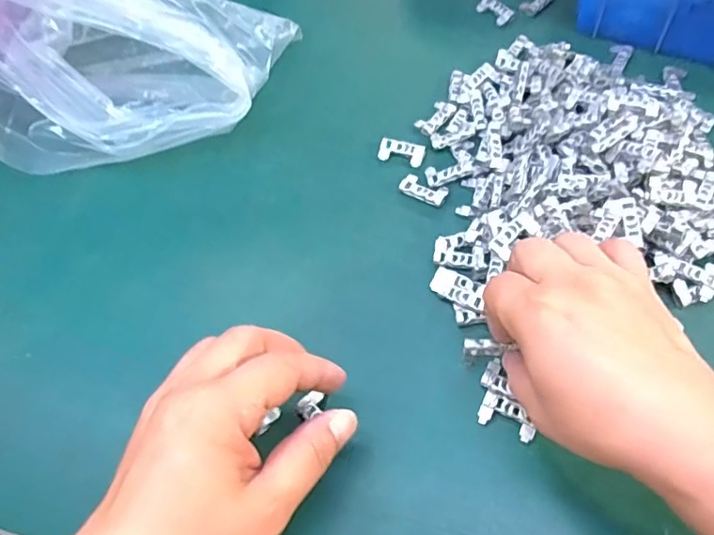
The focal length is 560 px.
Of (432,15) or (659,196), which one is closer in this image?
(659,196)

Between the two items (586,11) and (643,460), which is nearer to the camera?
(643,460)

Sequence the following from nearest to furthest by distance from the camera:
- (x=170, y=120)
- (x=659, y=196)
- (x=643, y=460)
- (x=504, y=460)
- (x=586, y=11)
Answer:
(x=643, y=460), (x=504, y=460), (x=659, y=196), (x=170, y=120), (x=586, y=11)

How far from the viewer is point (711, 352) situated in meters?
0.288

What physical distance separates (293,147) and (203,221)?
0.078 metres

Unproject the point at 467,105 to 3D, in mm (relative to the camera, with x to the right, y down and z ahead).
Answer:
(77, -113, 384)

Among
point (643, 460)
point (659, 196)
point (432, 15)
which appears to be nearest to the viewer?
point (643, 460)

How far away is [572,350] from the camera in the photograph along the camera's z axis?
21.2 centimetres

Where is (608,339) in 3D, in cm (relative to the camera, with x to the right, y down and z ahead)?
(9.8, 2.8, 21.0)

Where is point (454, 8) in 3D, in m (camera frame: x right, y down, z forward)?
(0.079, -0.211, 0.449)

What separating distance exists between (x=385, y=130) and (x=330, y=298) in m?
0.130

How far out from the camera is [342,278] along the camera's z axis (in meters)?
0.338

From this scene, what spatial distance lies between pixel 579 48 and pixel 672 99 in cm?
8.0

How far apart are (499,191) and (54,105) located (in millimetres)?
288

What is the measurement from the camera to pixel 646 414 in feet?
0.640

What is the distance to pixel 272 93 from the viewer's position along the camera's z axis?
1.336ft

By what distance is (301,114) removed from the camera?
15.65 inches

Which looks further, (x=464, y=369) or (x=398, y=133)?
(x=398, y=133)

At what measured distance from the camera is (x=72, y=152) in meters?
0.385

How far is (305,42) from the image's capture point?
1.446 feet

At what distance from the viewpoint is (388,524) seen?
0.869 feet

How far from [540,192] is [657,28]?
183 mm

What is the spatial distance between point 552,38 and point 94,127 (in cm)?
32.6
